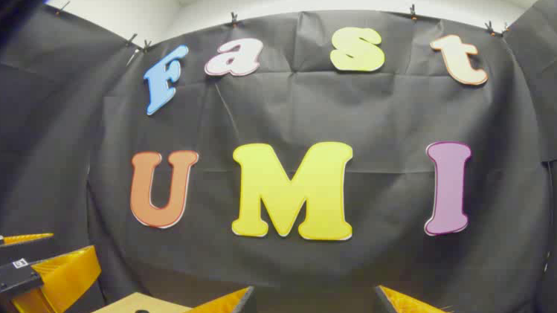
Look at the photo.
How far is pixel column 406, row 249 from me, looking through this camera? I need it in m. 0.559 metres
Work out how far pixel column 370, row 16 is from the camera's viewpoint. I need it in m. 0.867 metres
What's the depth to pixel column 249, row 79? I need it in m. 0.832 metres
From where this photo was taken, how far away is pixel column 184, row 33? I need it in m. 1.085 metres
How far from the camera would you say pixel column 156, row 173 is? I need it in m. 0.782 metres
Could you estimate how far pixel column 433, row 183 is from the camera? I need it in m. 0.582 metres
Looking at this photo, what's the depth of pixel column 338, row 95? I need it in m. 0.755 metres
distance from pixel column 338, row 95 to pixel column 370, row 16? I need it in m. 0.569 metres
